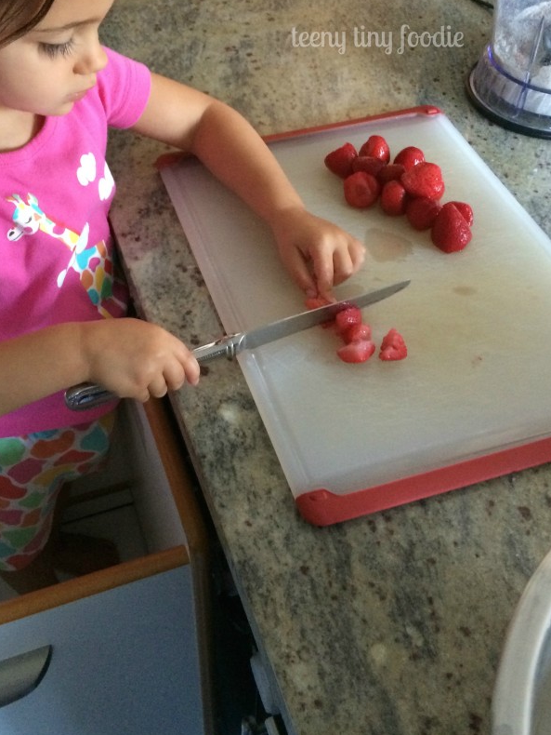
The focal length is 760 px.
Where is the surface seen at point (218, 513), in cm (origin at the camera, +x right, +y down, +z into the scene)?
(-4, 10, 55)

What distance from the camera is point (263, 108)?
2.84 ft

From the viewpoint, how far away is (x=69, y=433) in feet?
2.70

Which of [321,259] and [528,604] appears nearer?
[528,604]

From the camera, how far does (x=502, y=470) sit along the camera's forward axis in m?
0.57

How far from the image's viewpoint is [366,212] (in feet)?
2.48

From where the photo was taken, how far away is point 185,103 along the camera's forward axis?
0.78 metres

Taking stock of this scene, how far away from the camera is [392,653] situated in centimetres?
48

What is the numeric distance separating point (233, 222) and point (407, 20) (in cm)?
46

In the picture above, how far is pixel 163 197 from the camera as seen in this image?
773mm

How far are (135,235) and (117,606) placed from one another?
0.34m

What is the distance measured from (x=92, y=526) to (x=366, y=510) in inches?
25.3

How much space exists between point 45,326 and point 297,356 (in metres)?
0.24

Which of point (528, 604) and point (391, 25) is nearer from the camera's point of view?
point (528, 604)

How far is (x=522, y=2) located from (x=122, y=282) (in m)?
0.56

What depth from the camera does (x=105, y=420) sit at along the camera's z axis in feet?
2.81

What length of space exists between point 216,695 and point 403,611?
1.43 ft

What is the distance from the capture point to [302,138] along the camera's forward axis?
0.83 meters

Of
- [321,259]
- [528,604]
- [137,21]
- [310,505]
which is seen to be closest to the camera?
[528,604]

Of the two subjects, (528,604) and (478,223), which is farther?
(478,223)

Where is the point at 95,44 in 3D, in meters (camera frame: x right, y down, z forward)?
(-0.14, -0.25, 0.57)

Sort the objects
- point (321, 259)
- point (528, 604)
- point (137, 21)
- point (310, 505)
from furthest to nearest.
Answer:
1. point (137, 21)
2. point (321, 259)
3. point (310, 505)
4. point (528, 604)

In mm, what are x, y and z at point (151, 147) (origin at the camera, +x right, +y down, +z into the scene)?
(-136, -243, 825)
